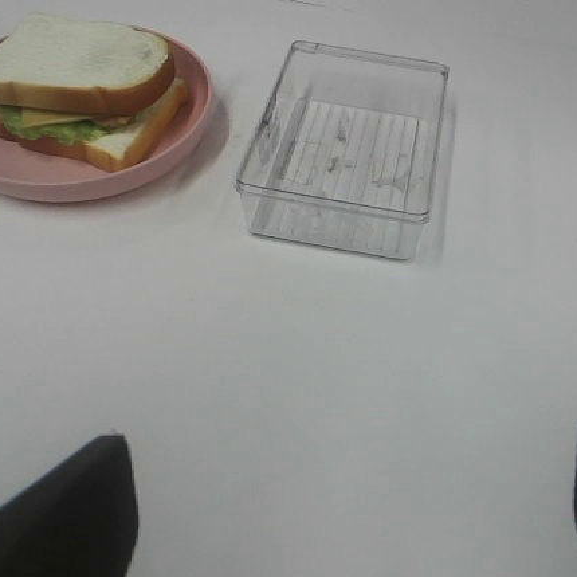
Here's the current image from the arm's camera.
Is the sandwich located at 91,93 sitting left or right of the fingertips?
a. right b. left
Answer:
b
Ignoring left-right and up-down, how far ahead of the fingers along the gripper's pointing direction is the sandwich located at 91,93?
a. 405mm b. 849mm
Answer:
a
